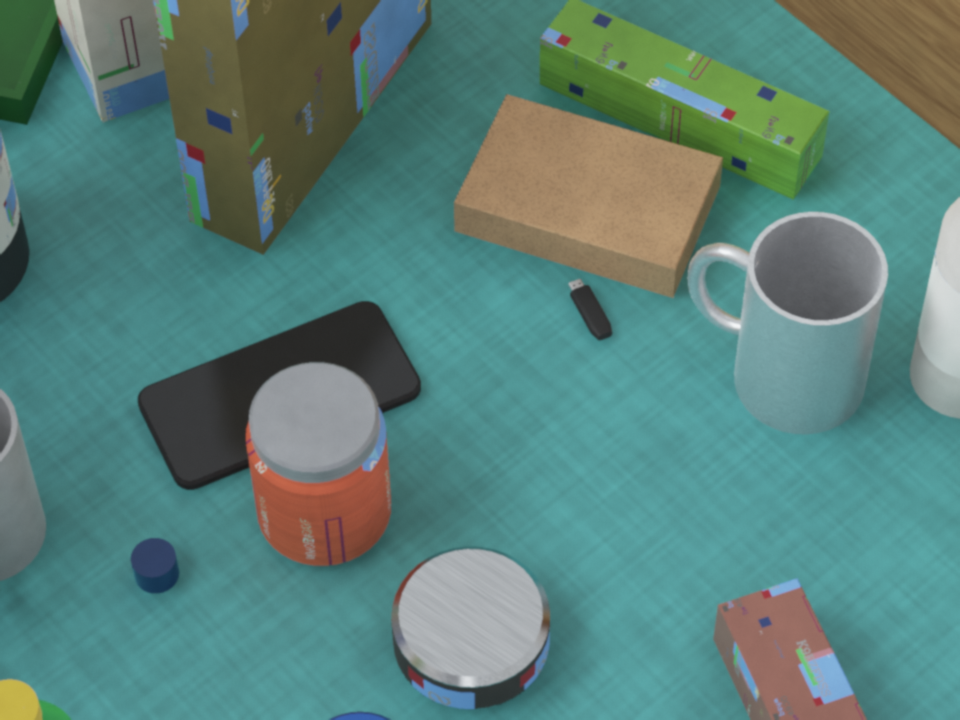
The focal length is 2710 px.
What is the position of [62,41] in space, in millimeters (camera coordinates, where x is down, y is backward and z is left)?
(-201, -1712, 264)

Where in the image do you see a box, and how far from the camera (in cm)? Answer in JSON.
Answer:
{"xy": [682, 97], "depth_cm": 162.5}

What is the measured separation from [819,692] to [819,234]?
0.861ft

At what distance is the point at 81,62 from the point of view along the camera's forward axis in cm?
166.6

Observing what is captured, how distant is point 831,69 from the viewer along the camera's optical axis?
169.6cm

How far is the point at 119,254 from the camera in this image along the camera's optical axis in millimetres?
1621

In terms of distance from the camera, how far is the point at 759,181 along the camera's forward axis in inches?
64.68

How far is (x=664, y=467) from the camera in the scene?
1.535m

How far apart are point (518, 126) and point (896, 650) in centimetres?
39.7

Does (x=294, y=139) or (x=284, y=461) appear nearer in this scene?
(x=284, y=461)

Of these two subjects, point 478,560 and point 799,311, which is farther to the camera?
point 799,311

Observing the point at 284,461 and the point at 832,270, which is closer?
the point at 284,461

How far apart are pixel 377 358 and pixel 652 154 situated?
0.690 ft

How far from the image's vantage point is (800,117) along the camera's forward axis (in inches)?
63.63

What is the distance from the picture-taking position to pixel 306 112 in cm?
158.8

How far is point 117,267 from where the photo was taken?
1616 millimetres

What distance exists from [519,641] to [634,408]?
0.185m

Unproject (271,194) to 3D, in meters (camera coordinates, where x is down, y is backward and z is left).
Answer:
(-0.097, -1.591, 0.123)
